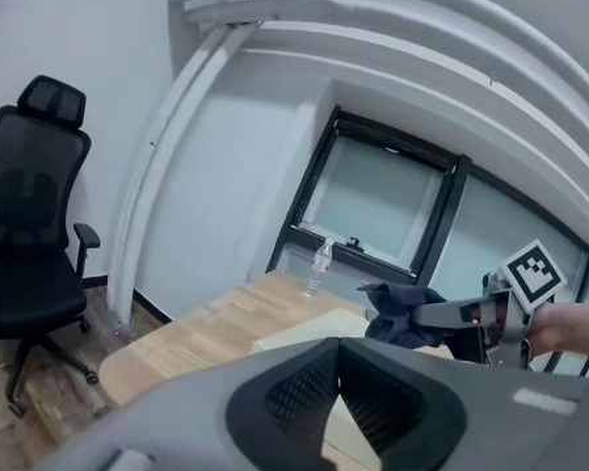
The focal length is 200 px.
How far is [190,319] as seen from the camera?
1.237 ft

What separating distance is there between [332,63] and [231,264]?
1.289 m

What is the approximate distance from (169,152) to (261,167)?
532mm

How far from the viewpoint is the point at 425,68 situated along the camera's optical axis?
729 mm

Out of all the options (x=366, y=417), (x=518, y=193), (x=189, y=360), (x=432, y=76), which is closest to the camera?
(x=366, y=417)

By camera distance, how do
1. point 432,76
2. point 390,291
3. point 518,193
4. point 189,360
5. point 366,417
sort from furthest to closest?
point 518,193 → point 432,76 → point 189,360 → point 390,291 → point 366,417

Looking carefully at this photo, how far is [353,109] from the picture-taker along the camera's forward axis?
1159 mm

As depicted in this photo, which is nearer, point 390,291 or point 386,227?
point 390,291

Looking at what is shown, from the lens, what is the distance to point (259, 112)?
1.068 m

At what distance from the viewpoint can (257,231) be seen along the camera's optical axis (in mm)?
1014

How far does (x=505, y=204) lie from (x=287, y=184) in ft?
5.090

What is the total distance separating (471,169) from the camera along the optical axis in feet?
3.194

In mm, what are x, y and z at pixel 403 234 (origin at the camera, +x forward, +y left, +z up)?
(1144, -694, 12)

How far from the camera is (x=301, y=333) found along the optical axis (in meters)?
0.358

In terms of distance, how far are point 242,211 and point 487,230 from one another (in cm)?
160.7

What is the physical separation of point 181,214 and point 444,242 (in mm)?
1616

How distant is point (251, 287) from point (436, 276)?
1168 millimetres

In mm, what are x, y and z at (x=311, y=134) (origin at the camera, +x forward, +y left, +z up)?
(1066, -81, 577)

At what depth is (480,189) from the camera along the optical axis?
99.5cm

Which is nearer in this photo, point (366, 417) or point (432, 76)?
point (366, 417)

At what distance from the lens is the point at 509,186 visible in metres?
0.885

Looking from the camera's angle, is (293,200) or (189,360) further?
(293,200)

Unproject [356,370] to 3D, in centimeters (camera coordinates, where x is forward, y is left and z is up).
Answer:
(8.4, -2.8, -6.8)
